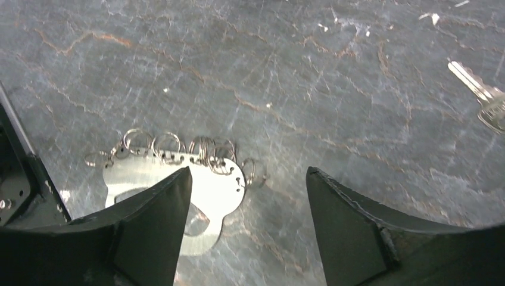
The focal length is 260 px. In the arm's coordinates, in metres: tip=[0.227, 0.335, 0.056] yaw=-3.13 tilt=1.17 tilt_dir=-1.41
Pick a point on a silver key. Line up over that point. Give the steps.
Silver key: pixel (489, 95)
Where the gripper would land: (270, 181)
Offset right in the image ≈ 0.141 m
Offset up in the image ≈ 0.045 m
Image right, in the arm's axes = (cos(yaw), sin(yaw)) = (cos(-3.13), sin(-3.13)) = (-1.000, -0.012)
Image up, in the arm's axes = (-sin(yaw), cos(yaw)) = (0.012, -1.000)
Move = offset right * image right + offset up * image up = 0.141 * (-1.000, -0.012) + 0.045 * (0.012, -1.000) = (-0.140, -0.047) m
Goal = tip + move = (0.227, 0.335) + (-0.140, -0.047) = (0.087, 0.288) m
Length of the move = sqrt((-0.140)^2 + (-0.047)^2) = 0.148 m
Lined up already (within 0.02 m)? 0.148 >= 0.02, so no
